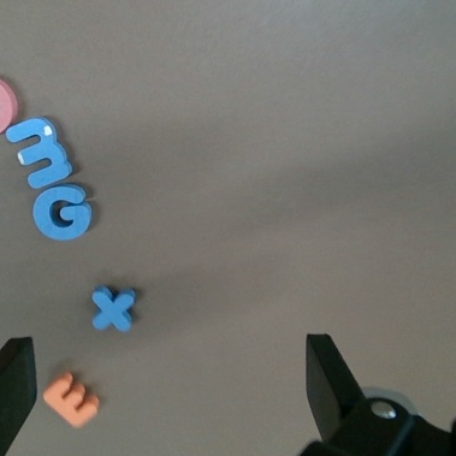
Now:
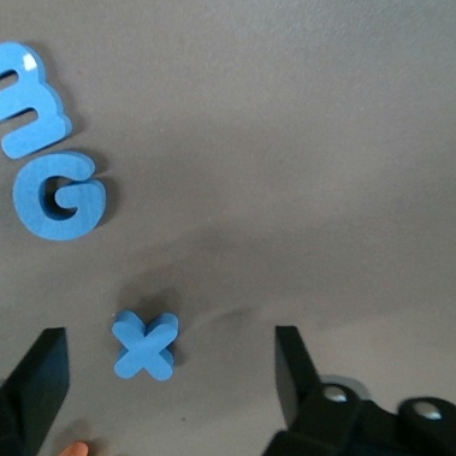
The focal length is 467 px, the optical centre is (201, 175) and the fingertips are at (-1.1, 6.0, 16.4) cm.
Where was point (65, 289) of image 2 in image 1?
[63, 270]
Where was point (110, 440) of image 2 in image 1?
[88, 370]
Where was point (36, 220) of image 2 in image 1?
[47, 227]
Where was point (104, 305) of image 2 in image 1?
[87, 281]
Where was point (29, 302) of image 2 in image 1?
[38, 278]
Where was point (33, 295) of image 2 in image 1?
[41, 274]
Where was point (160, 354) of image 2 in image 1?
[123, 314]
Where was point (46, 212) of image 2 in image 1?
[53, 222]
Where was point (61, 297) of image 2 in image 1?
[60, 276]
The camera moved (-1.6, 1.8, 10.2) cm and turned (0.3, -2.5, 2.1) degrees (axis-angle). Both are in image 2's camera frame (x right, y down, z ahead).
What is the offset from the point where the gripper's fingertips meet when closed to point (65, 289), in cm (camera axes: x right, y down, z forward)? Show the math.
In image 1: (63, 270)
Lens distortion: small
With the camera's turn undone = (63, 270) rotated by (-0.3, 2.5, -2.1) degrees = (88, 276)
Parallax in x = 88 - 65 = 23 px
Pixels from centre = 88 - 201 = -113 px
Depth = (focal length · move right - pixels from centre · move ahead) / parallax = (467 · (-1.6) - (-113) · 10.2) / 23 = (-747.2 - (-1152.6)) / 23 = 405.4 / 23 = 17.6 cm
Right of the camera = (x - centre x) · depth / focal length = (65 - 201) · 17.6 / 467 = -5.1 cm
Down from the camera = (y - centre y) · depth / focal length = (289 - 175) · 17.6 / 467 = 4.3 cm
Offset = (right, down, depth) - fingertips = (-5.1, 4.3, 17.6) - (-1.1, 6.0, 16.4) = (-4.0, -1.7, 1.2) cm
If I closed now, would that point be between the fingertips? maybe
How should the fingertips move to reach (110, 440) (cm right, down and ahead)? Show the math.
In image 1: (88, 370)
Lens distortion: small
With the camera's turn undone = (88, 370) rotated by (-0.3, 2.5, -2.1) degrees = (116, 375)
Parallax in y = 375 - 440 = -65 px
Pixels from centre = 375 - 175 = 200 px
Depth = (focal length · move down - pixels from centre · move ahead) / parallax = (467 · 1.8 - 200 · 10.2) / (-65) = (840.6 - 2040) / (-65) = -1199.4 / (-65) = 18.5 cm
Right of the camera = (x - centre x) · depth / focal length = (110 - 201) · 18.5 / 467 = -3.6 cm
Down from the camera = (y - centre y) · depth / focal length = (440 - 175) · 18.5 / 467 = 10.5 cm
Offset = (right, down, depth) - fingertips = (-3.6, 10.5, 18.5) - (-1.1, 6.0, 16.4) = (-2.5, 4.5, 2.1) cm
If I closed now, would that point be between the fingertips? no
